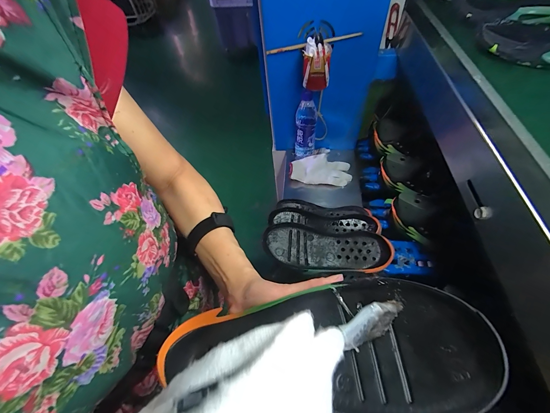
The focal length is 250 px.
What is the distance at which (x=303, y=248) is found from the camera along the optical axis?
0.54 m

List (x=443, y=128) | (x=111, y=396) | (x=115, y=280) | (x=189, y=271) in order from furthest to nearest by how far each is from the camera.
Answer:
(x=443, y=128)
(x=189, y=271)
(x=111, y=396)
(x=115, y=280)

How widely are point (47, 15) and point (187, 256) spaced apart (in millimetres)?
302

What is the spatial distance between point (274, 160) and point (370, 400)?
82.5cm

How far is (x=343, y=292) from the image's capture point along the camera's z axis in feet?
0.73

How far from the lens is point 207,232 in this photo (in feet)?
1.09

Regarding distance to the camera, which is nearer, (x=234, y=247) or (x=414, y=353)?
(x=414, y=353)

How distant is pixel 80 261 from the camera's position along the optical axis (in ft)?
0.54

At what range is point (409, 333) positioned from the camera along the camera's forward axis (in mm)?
187

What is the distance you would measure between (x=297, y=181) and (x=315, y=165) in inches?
3.05

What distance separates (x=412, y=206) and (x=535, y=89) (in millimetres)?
302

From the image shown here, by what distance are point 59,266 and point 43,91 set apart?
115 millimetres

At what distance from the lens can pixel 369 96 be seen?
28.42 inches

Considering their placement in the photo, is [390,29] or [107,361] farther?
[390,29]

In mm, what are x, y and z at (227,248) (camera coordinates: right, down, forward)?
(-61, 53, 315)

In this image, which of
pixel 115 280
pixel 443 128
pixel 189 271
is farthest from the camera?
pixel 443 128

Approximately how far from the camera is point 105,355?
193mm

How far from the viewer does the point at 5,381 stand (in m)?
0.14

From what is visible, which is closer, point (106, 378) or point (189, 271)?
point (106, 378)

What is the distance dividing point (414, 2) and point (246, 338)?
81.3 cm

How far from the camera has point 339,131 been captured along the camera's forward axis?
83.0cm

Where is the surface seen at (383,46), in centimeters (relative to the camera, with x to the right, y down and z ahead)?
(28.1, -41.4, 64.1)

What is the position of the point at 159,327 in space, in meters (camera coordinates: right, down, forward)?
(-0.139, 0.146, 0.300)
